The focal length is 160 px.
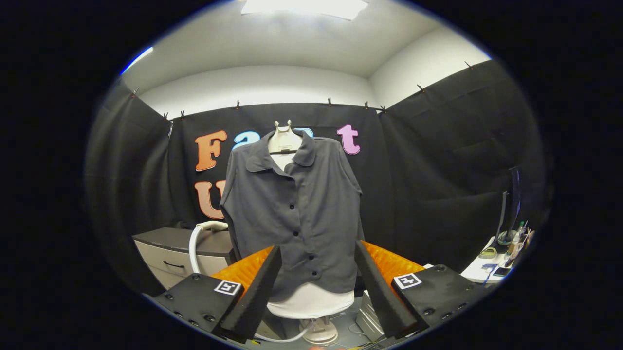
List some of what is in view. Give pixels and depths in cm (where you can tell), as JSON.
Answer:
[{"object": "dark grey button-up shirt", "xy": [297, 209], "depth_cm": 48.0}, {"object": "white desk", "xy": [482, 272]}, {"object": "monitor", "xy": [511, 204]}, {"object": "white steamer hose", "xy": [192, 246], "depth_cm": 35.7}, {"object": "drawer", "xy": [175, 253]}, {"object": "white mannequin torso", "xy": [311, 301]}]

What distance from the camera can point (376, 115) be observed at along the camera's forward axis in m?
1.347

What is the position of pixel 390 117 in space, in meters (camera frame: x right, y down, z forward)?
(0.718, -0.698, 1.293)

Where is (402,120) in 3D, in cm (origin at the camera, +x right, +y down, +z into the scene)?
(77.4, -62.3, 116.6)

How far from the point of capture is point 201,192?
3.161 ft

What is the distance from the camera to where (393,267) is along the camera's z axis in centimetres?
8.9

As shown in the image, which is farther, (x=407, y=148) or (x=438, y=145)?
(x=407, y=148)

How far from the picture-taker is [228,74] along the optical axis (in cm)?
119.8

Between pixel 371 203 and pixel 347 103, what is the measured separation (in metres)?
1.158

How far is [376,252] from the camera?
4.62 inches

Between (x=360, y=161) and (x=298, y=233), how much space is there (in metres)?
0.947

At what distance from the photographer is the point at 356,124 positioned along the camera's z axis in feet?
4.232

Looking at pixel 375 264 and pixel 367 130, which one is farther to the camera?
pixel 367 130

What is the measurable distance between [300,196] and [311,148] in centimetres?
18.7

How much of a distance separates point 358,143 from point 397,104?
0.622 m

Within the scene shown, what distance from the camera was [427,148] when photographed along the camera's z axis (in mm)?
973

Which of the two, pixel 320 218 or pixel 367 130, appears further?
pixel 367 130

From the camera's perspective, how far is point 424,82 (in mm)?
1051
